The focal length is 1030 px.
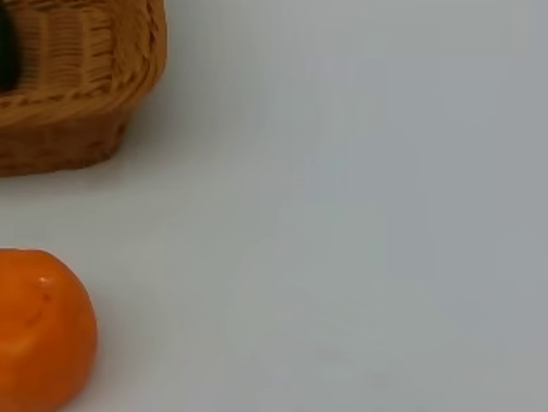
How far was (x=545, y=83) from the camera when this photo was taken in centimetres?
58.7

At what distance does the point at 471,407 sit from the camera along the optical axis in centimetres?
44.2

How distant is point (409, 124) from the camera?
1.869 ft

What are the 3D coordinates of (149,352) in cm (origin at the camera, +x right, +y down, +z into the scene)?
(-5.7, 6.7, 46.7)

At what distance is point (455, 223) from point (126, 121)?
171mm

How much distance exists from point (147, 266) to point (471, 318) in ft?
0.503

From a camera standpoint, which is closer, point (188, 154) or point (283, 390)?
point (283, 390)

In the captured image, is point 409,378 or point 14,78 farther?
point 14,78

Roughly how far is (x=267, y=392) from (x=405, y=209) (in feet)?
0.420

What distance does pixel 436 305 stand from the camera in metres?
0.481

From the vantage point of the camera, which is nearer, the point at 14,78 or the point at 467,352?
the point at 467,352

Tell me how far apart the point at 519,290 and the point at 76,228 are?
0.216m

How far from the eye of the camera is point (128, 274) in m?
0.500

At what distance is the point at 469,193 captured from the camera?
1.743ft

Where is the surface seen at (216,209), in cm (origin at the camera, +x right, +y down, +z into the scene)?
(-2.9, 0.2, 53.0)

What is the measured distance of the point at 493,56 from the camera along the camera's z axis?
23.87 inches

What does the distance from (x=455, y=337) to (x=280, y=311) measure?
0.257 ft

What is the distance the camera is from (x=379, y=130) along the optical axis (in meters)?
0.567

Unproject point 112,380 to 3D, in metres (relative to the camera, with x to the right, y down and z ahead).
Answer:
(-0.072, 0.078, 0.457)

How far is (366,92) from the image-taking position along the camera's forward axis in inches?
23.21

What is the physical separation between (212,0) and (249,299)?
245 mm
